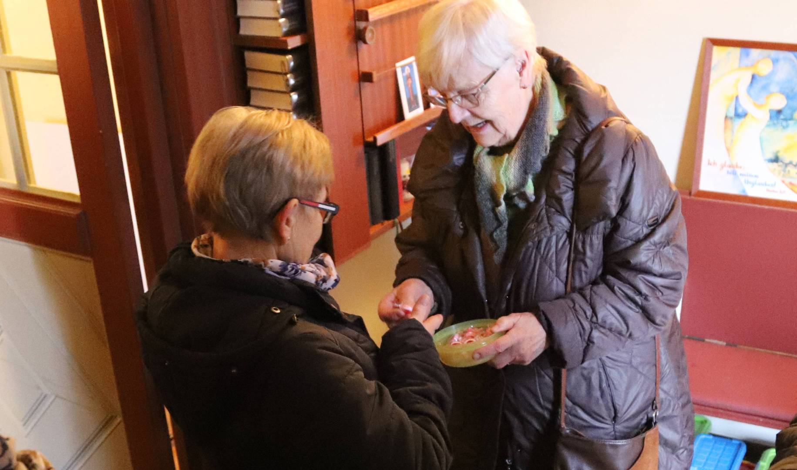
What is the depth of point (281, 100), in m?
2.05
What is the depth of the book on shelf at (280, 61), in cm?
201.2
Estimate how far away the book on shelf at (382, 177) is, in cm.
243.8
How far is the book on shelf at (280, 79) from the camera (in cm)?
202.7
